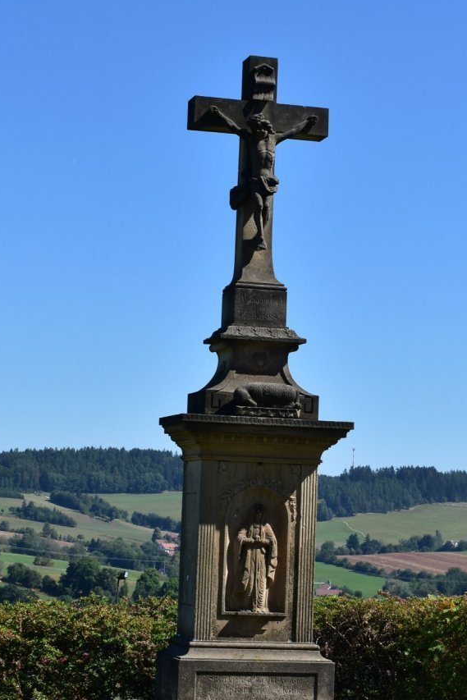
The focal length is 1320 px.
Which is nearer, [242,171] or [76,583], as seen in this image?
[242,171]

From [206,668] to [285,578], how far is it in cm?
93

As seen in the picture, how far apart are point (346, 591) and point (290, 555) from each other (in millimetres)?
4497

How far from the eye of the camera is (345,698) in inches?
460

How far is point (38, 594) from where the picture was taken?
17.4m

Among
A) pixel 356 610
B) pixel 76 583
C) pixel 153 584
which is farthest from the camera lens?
pixel 76 583

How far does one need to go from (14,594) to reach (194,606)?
10629 mm

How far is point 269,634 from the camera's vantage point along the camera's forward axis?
33.6 ft

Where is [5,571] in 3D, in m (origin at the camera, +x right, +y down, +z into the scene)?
(-7.75, 7.53, 45.34)

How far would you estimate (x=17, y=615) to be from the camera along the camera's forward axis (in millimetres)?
11181

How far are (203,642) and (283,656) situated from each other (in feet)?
2.05

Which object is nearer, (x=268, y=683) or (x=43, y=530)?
(x=268, y=683)

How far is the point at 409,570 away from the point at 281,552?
164ft

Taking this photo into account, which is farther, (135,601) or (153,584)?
(153,584)

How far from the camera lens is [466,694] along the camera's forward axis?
9828mm

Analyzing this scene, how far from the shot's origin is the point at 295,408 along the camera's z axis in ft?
33.8

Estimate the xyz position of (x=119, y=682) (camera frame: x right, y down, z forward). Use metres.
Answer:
(-0.95, 2.77, 11.14)

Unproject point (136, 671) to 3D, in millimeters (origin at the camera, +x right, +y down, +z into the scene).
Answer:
(-804, 2678, 11112)

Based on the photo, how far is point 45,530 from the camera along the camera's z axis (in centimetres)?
7526

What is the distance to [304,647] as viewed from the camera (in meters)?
10.2

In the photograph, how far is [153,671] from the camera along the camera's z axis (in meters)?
11.1

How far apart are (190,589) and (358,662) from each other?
2.20 m

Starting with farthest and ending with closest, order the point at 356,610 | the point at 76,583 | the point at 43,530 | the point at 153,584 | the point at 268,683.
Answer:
the point at 43,530
the point at 76,583
the point at 153,584
the point at 356,610
the point at 268,683
